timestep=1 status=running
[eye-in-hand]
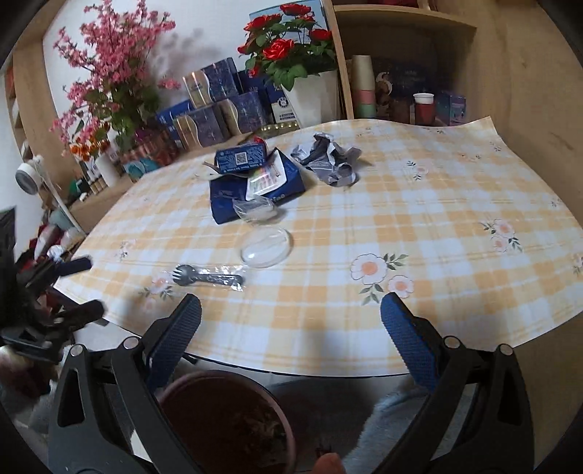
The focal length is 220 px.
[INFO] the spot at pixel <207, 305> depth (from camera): 0.229 metres
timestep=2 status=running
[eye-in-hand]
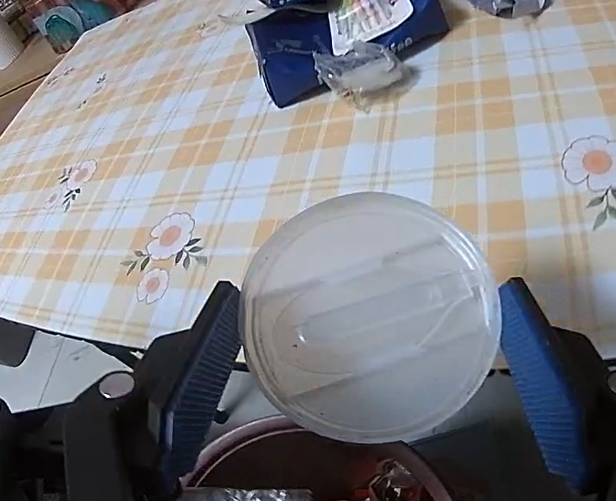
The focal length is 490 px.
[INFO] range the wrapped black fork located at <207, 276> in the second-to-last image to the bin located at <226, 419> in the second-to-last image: 0.387 metres
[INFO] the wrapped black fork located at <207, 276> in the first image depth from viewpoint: 0.261 metres
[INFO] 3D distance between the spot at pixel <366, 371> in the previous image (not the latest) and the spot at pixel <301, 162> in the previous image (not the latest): 0.349 metres
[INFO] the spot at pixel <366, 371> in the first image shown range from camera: 0.147 metres
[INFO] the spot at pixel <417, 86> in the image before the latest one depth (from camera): 0.616 metres
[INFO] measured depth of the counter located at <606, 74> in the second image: 0.250 metres
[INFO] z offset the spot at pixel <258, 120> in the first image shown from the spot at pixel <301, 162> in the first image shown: 0.391 metres
